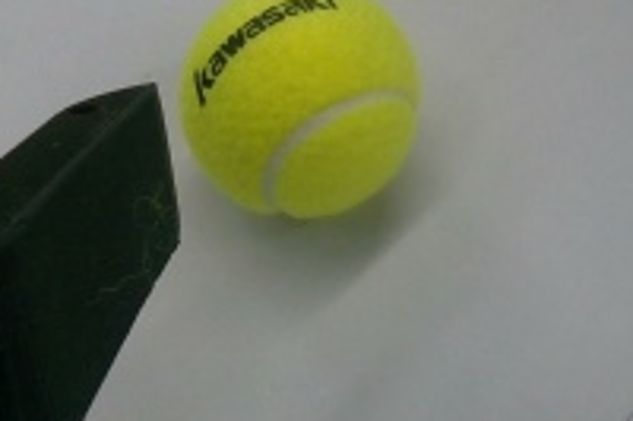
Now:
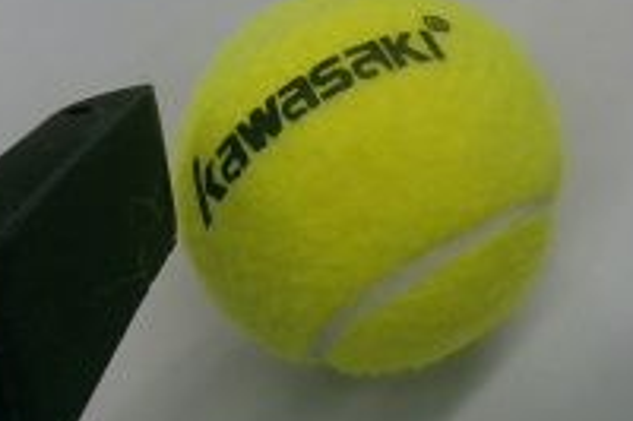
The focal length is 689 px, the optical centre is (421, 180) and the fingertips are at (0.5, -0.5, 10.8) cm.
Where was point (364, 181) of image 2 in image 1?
[290, 66]
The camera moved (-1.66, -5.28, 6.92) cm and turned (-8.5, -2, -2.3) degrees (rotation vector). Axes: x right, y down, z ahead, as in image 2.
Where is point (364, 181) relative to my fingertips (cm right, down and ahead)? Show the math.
Same point in image 1: (290, 66)
Lens distortion: small
With the camera's turn undone = (290, 66) rotated by (8.5, 2, 2.3) degrees = (317, -46)
Shift in y = -46 - 181 = -227 px
Pixels from centre = -46 - 180 = -226 px
Depth = (focal length * move down - pixels from centre * move ahead) / shift = (689 * (-5.28) - (-226) * 6.92) / (-227) = (-3637.92 - (-1563.92)) / (-227) = -2074 / (-227) = 9.1 cm
Right of the camera = (x - centre x) * depth / focal length = (364 - 421) * 9.1 / 689 = -0.8 cm
Down from the camera = (y - centre y) * depth / focal length = (181 - 180) * 9.1 / 689 = 0.0 cm
From the fingertips = (right, down, depth) - fingertips = (-0.8, 0.0, 9.1) - (0.5, -0.5, 10.8) = (-1.3, 0.5, -1.7) cm
Between the fingers? yes
